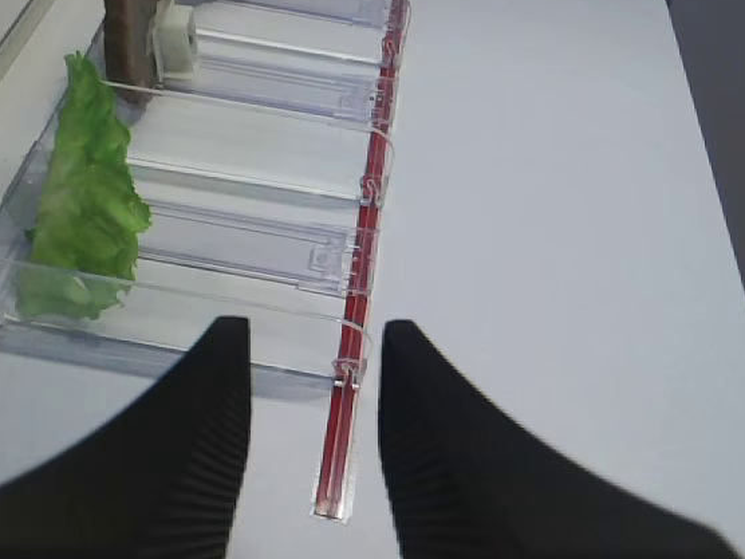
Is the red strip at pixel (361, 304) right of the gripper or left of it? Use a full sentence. For alignment with the red strip at pixel (361, 304), the direction of travel is right.
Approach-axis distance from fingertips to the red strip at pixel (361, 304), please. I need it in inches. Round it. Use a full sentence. In the pointing direction, the distance still to close between the jaws and the red strip at pixel (361, 304) is 7 in.
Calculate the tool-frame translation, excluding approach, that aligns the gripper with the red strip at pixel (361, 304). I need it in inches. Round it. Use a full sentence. Aligning the claw with the red strip at pixel (361, 304) in the end effector's frame takes 1 in right and 4 in down.
